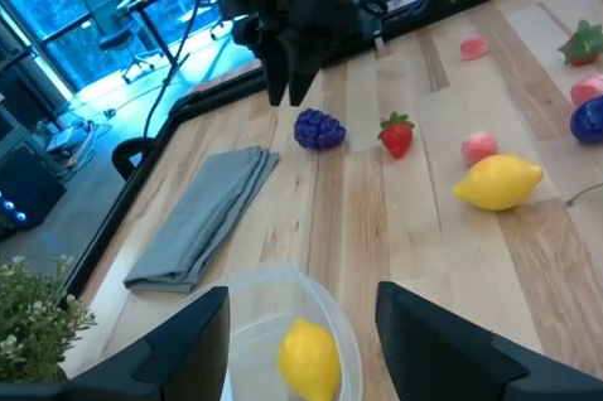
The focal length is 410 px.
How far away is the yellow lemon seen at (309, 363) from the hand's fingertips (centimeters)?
17.0 cm.
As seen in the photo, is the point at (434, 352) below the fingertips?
Yes.
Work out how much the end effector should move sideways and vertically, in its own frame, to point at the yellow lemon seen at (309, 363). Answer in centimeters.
Right: 2.0 cm and down: 11.6 cm.
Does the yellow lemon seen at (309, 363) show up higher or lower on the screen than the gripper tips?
Lower.
